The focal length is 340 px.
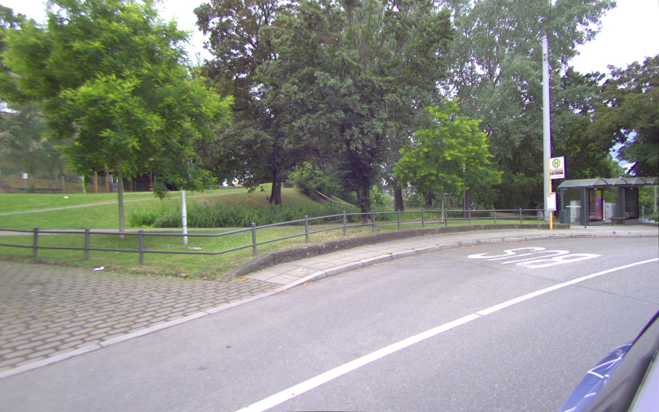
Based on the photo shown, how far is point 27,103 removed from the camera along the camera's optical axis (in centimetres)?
1021

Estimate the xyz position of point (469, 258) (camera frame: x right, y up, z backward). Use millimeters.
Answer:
(3687, -1394, -8692)

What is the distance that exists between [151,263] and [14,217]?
47.8 feet

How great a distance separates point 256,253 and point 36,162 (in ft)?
101

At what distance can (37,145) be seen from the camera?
2601cm

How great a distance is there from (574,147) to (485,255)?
33845mm

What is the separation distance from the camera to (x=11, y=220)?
15861 mm

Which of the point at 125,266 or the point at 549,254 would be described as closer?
the point at 125,266

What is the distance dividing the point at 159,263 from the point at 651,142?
27841mm

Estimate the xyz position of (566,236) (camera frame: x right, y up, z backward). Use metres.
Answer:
(9.69, -1.34, -13.65)

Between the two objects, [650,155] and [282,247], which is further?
[650,155]

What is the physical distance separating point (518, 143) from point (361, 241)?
87.8 ft

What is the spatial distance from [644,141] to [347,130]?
21475mm

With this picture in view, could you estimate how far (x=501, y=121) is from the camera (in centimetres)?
2521

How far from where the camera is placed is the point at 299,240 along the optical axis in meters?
9.32

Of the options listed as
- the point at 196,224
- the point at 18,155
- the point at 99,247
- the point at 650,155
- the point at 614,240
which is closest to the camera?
the point at 99,247

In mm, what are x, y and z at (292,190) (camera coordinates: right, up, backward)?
(-3284, 1156, -34353)

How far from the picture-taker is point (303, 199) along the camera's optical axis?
32712 millimetres

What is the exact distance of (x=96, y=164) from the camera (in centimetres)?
1145

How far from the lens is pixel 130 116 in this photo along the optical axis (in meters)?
8.80

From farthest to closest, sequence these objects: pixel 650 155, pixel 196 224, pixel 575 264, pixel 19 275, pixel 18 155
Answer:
pixel 18 155 → pixel 650 155 → pixel 196 224 → pixel 575 264 → pixel 19 275

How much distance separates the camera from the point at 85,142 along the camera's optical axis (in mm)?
9532
